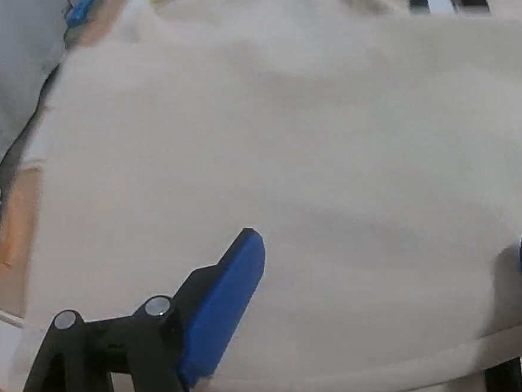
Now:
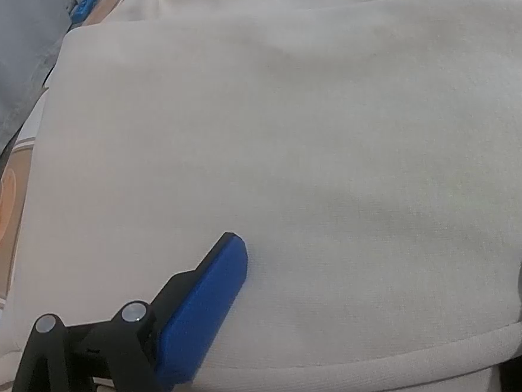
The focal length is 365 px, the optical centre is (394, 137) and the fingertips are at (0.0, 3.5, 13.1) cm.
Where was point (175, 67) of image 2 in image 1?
[175, 90]
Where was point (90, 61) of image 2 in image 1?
[92, 84]
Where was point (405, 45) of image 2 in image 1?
[395, 64]
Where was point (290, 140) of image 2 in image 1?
[288, 159]
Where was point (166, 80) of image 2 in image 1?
[167, 103]
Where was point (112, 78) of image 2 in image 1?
[114, 101]
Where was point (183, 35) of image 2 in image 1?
[180, 57]
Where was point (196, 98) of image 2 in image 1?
[197, 121]
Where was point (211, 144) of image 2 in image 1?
[213, 165]
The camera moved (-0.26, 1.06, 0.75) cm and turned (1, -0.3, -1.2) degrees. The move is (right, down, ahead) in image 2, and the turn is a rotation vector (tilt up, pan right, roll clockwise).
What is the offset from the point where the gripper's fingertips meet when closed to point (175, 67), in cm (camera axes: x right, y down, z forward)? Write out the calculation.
In image 1: (175, 90)
Lens distortion: too large to triangulate
Depth ≈ 15.3 cm
Right of the camera ≈ -10.7 cm
Down from the camera ≈ -3.4 cm
Offset = (right, down, depth) − fingertips = (-10.7, -3.4, 15.3) − (0.0, 3.5, 13.1) = (-10.7, -6.9, 2.2) cm
Between the fingers? no
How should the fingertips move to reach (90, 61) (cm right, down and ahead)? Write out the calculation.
In image 1: (92, 84)
Lens distortion: too large to triangulate
Depth ≈ 14.2 cm
Right of the camera ≈ -16.3 cm
Down from the camera ≈ -4.0 cm
Offset = (right, down, depth) − fingertips = (-16.3, -4.0, 14.2) − (0.0, 3.5, 13.1) = (-16.3, -7.5, 1.1) cm
Between the fingers? no
